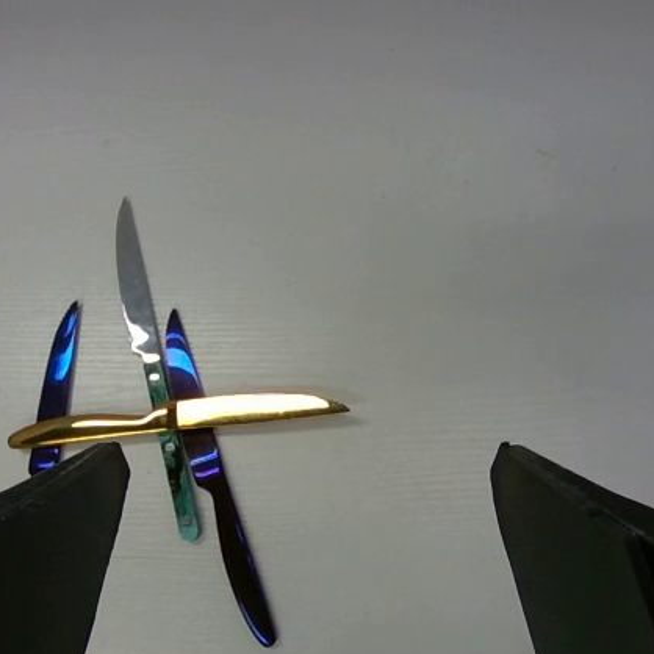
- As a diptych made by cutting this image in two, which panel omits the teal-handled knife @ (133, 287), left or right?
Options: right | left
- right
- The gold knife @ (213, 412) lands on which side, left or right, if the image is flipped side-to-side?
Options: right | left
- right
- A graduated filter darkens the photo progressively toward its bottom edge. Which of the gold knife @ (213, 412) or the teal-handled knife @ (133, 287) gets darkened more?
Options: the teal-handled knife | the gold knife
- the gold knife
